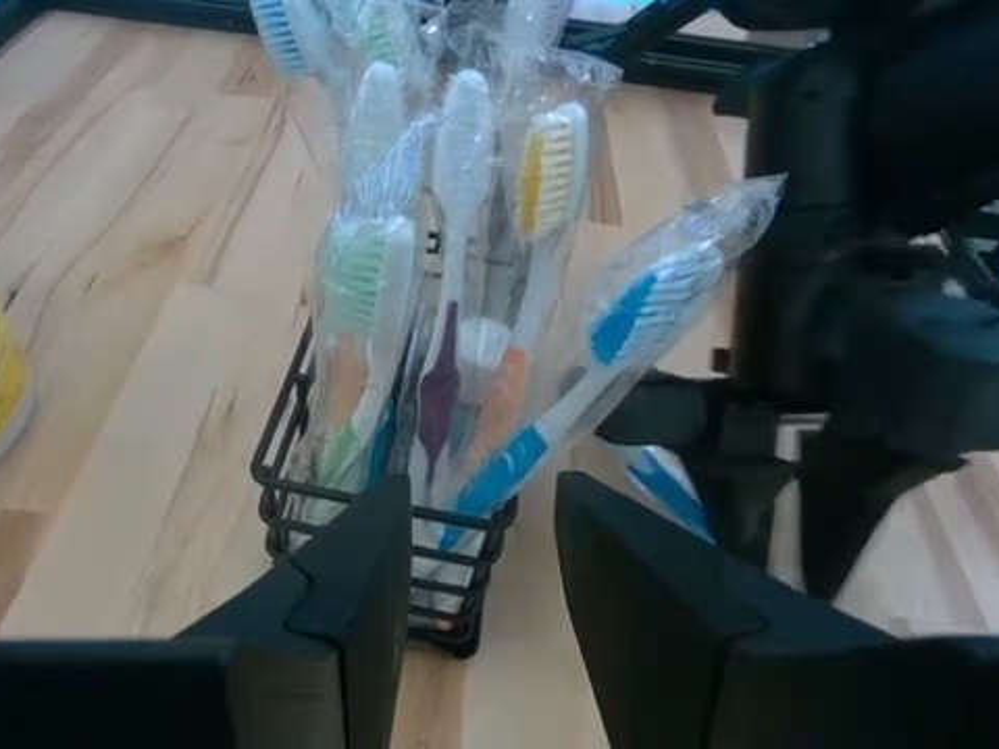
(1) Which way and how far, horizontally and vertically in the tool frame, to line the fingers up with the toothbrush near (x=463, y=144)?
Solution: left: 0.3 cm, up: 5.4 cm
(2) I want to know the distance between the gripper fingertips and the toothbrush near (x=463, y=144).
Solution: 8.4 cm
